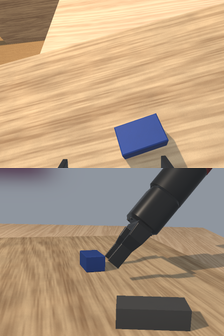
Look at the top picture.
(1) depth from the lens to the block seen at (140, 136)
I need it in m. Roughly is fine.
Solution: About 0.16m.
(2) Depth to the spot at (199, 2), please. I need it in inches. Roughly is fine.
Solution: About 11in.
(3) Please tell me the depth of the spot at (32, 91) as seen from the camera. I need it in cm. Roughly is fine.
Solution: About 25cm.
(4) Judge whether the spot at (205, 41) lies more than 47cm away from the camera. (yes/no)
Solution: No.
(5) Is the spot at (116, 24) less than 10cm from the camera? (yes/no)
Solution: No.
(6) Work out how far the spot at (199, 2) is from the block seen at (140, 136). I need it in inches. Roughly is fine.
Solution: About 10in.
